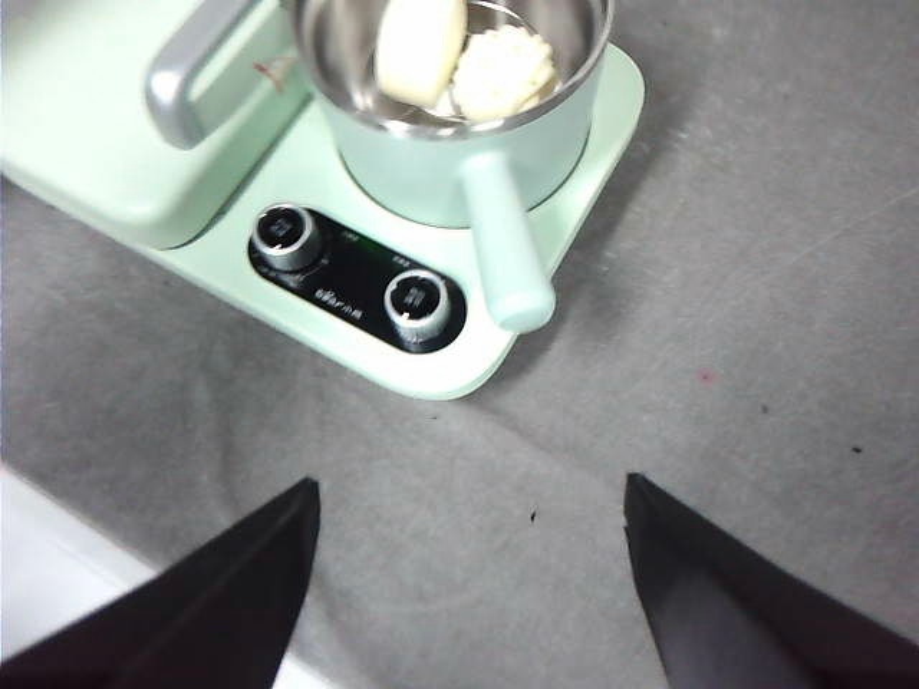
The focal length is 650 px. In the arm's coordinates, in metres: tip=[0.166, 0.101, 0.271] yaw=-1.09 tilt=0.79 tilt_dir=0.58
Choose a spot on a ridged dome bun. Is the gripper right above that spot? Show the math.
Ridged dome bun: pixel (501, 69)
Going straight down, the gripper lands at: (515, 583)
Offset right in the picture ≈ 0.002 m
Offset up in the picture ≈ 0.235 m
Picture right, in the arm's axes = (cos(yaw), sin(yaw)) = (cos(-1.09), sin(-1.09)) = (0.462, -0.887)
Picture up, in the arm's axes = (-sin(yaw), cos(yaw)) = (0.887, 0.462)
Move = offset right × picture right + offset up × picture up = 0.002 × (0.462, -0.887) + 0.235 × (0.887, 0.462) = (0.209, 0.107) m
Target = tip + move = (0.166, 0.101) + (0.209, 0.107) = (0.375, 0.208) m
Length of the move = √(0.209² + 0.107²) = 0.235 m
Lined up (within 0.02 m)? 0.235 ≥ 0.02, so no
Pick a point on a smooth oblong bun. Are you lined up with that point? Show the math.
Smooth oblong bun: pixel (420, 48)
Going straight down, the gripper lands at: (515, 583)
Offset right in the picture ≈ -0.038 m
Offset up in the picture ≈ 0.241 m
Picture right, in the arm's axes = (cos(yaw), sin(yaw)) = (cos(-1.09), sin(-1.09)) = (0.462, -0.887)
Picture up, in the arm's axes = (-sin(yaw), cos(yaw)) = (0.887, 0.462)
Move = offset right × picture right + offset up × picture up = -0.038 × (0.462, -0.887) + 0.241 × (0.887, 0.462) = (0.196, 0.145) m
Target = tip + move = (0.166, 0.101) + (0.196, 0.145) = (0.362, 0.246) m
Length of the move = √(0.196² + 0.145²) = 0.244 m
Lined up (within 0.02 m)? 0.244 ≥ 0.02, so no
